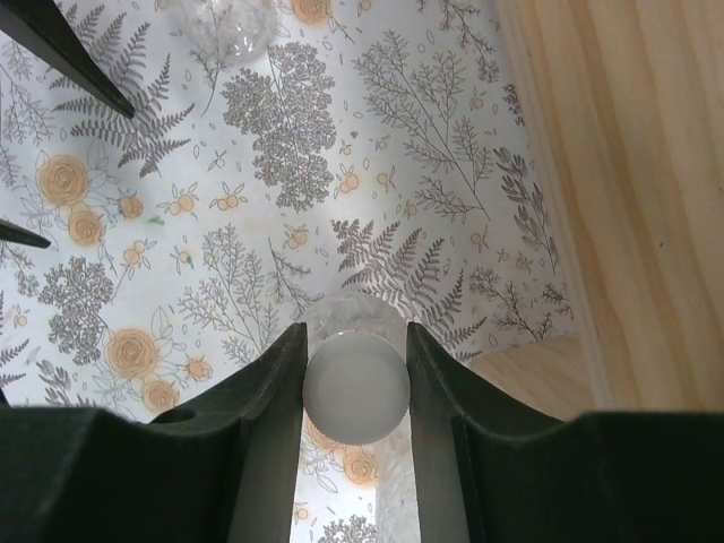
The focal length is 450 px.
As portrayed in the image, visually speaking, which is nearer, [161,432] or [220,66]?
[161,432]

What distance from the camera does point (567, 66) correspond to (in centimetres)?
14.0

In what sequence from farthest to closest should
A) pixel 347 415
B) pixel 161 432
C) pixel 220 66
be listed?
pixel 220 66, pixel 347 415, pixel 161 432

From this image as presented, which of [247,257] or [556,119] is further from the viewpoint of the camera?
[247,257]

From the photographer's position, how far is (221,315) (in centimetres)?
35.4

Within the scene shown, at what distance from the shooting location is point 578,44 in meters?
0.140

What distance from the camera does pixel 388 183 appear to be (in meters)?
0.353

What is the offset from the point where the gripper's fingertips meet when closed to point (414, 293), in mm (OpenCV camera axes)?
(43, -5, 207)

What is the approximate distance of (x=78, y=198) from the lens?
34.9 centimetres

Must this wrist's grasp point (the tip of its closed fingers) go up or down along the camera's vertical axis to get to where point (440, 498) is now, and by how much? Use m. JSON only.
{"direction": "down", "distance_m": 0.022}

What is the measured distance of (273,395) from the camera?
0.087m

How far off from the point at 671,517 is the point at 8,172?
17.63 inches

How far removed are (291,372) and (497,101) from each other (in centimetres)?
31.9

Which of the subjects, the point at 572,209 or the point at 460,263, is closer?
the point at 572,209

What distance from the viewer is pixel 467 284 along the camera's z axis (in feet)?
1.170

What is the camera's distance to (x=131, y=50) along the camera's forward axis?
1.133ft

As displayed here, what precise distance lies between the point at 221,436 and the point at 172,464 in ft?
0.035

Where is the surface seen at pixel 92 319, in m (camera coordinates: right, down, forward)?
(-0.216, 0.034, 0.352)

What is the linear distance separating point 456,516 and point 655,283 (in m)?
0.114

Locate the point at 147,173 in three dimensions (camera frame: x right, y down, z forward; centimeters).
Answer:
(-17.0, -8.1, 34.9)

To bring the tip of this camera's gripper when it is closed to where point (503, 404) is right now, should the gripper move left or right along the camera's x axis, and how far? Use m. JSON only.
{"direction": "right", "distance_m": 0.027}

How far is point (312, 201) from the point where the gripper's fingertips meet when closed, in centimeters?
22.1

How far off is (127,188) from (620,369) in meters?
0.354

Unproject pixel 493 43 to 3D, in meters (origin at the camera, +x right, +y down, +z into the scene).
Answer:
(0.104, -0.185, 0.350)

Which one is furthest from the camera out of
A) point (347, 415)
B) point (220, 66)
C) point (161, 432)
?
point (220, 66)

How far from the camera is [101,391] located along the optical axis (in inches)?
13.95

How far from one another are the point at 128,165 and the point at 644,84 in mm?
346
